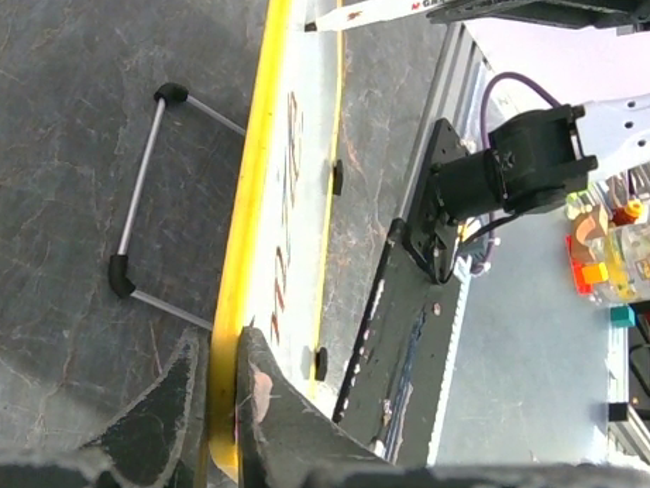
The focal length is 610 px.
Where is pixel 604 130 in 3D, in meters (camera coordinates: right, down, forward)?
(0.231, -0.095, 0.555)

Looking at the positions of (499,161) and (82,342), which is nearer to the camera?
(82,342)

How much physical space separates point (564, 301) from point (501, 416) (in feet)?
0.921

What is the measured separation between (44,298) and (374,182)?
354 mm

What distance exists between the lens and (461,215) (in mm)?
646

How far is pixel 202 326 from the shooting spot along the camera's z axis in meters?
0.381

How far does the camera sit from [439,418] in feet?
1.872

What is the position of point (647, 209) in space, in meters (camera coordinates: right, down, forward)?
(0.518, -0.055, 1.083)

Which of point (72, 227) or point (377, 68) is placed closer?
point (72, 227)

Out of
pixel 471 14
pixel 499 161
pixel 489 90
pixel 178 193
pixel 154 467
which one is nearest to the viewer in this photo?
pixel 154 467

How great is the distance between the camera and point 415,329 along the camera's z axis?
1.890 ft

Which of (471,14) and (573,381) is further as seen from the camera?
(573,381)

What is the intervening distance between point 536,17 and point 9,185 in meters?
0.263

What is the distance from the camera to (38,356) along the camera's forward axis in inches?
11.52

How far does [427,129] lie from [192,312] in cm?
40.8

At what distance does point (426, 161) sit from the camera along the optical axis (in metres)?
0.665

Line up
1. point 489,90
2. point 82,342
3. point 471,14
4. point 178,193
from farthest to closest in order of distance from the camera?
point 489,90 > point 178,193 > point 82,342 > point 471,14

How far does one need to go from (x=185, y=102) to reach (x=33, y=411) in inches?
9.10

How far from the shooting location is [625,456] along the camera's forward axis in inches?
36.40

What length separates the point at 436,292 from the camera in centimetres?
62.0

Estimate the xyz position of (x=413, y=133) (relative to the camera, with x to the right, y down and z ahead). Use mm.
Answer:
(90, -116, 671)

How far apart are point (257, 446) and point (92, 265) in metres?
0.280

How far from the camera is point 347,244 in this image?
53.0 centimetres
